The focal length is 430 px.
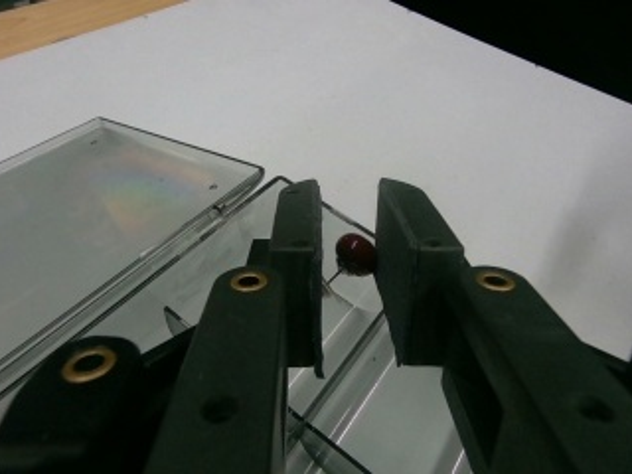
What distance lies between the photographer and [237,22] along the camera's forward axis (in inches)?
13.41

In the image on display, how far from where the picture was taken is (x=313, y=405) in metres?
0.155

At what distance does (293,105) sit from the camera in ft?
0.918

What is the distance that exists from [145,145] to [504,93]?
10.31 inches

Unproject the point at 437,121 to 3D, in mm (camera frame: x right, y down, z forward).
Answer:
(83, -79, 291)

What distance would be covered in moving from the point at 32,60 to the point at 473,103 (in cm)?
29.7

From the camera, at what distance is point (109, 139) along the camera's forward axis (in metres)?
0.235

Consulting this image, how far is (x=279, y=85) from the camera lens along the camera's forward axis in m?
0.292

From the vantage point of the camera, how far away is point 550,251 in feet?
0.745

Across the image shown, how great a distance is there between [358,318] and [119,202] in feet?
0.414

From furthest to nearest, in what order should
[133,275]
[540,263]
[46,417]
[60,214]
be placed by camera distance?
[540,263] → [60,214] → [133,275] → [46,417]

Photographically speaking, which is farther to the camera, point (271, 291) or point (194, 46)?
point (194, 46)

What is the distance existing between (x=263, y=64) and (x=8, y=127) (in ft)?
0.534

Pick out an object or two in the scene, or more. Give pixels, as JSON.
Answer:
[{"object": "small dark red bead", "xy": [354, 255]}]

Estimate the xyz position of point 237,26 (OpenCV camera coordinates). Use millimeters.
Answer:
(-61, -165, 336)

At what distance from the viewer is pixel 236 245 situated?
168mm

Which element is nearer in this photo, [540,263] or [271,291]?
[271,291]

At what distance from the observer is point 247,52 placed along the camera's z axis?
0.314 m
